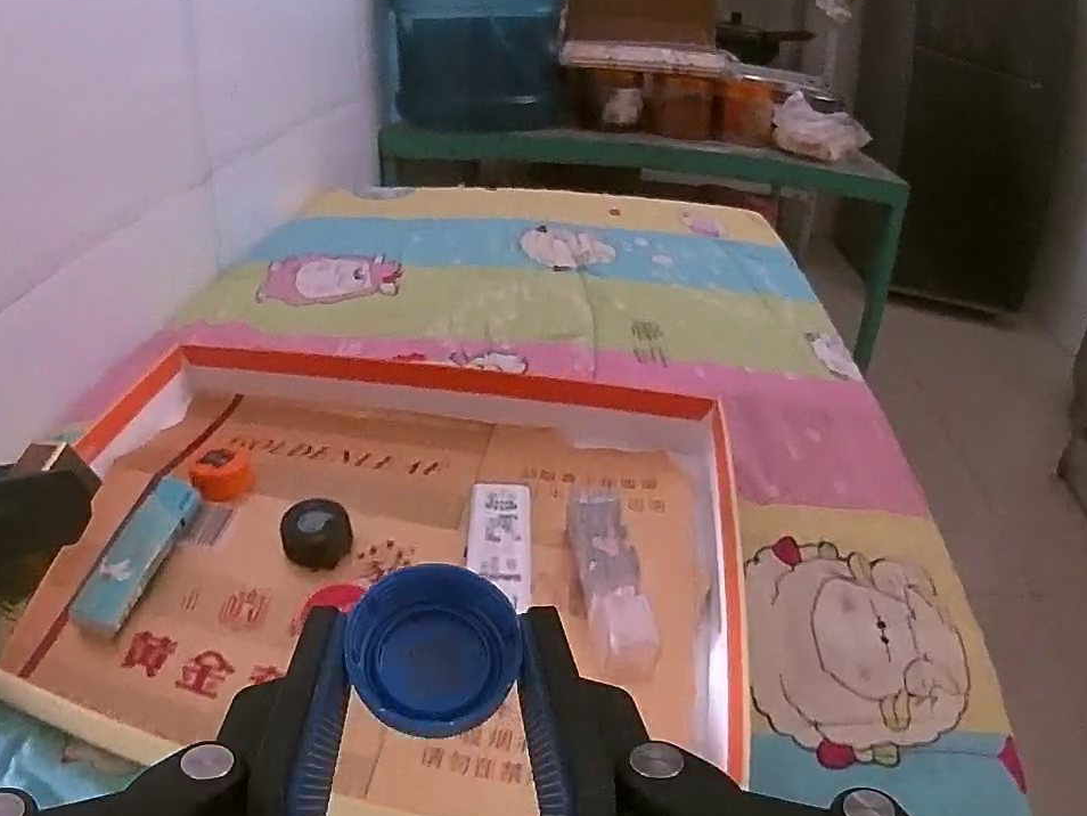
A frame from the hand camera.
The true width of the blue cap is 2.9 cm.
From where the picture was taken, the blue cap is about 11.5 cm away.
